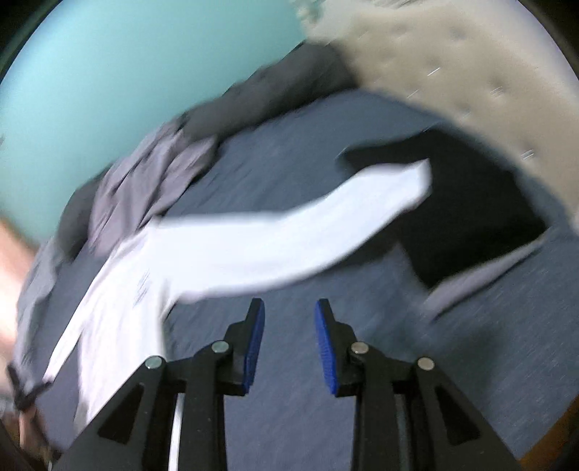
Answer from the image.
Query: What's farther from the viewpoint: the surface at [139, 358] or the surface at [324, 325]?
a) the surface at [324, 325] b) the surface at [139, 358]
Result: b) the surface at [139, 358]
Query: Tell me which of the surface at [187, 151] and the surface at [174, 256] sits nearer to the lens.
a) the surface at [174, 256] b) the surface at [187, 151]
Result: a) the surface at [174, 256]
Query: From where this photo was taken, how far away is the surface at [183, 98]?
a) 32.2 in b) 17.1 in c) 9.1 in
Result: a) 32.2 in
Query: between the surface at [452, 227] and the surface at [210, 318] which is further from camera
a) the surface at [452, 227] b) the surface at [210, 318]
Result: b) the surface at [210, 318]
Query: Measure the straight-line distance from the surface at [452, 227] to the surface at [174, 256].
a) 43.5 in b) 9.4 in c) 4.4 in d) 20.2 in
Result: d) 20.2 in
